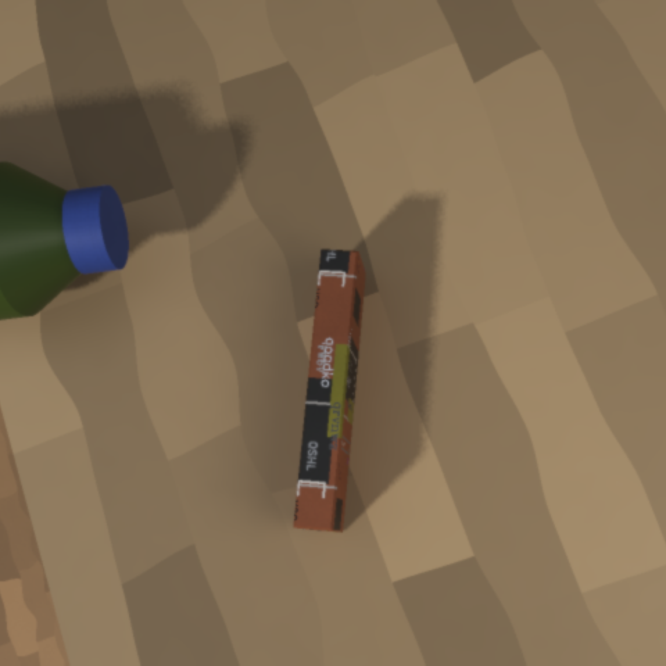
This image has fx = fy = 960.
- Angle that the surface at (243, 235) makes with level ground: 0°
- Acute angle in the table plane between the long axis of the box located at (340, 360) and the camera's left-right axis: 85°
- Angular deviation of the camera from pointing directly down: 14°
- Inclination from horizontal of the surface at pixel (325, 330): 0°
